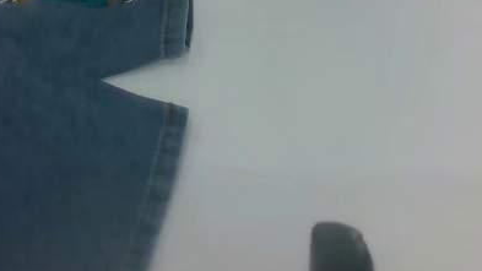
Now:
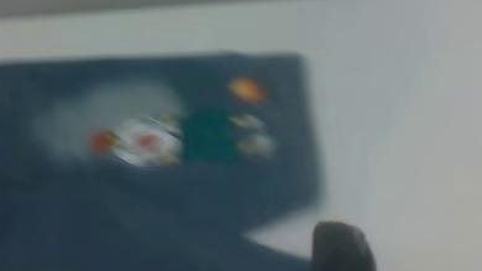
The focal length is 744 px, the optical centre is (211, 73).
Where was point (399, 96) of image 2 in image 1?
out of view
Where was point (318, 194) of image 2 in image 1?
[183, 45]
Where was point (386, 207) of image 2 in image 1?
[252, 63]
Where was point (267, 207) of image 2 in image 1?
[127, 53]
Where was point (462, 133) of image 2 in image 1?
out of view
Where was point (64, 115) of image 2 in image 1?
out of view
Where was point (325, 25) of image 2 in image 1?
out of view
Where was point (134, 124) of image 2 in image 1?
out of view
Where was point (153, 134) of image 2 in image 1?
out of view
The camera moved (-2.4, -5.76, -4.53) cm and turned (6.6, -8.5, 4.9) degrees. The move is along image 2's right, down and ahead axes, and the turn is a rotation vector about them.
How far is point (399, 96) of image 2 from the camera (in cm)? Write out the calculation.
In image 1: out of view, so can't triangulate
Depth ≈ 68.5 cm
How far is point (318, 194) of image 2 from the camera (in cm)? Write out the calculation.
In image 1: (183, 45)
Lens distortion: small
Without the rotation = (183, 45) rotated by (-6.6, 8.5, -4.9) degrees = (295, 129)
Disparity in y = 129 - 194 = -65 px
Pixels from centre = 129 - 73 = 56 px
Depth = (focal length · move down - pixels from centre · move ahead) / disparity = (744 · (-5.76) - 56 · (-4.53)) / (-65) = (-4285.44 - (-253.68)) / (-65) = -4031.76 / (-65) = 62.0 cm
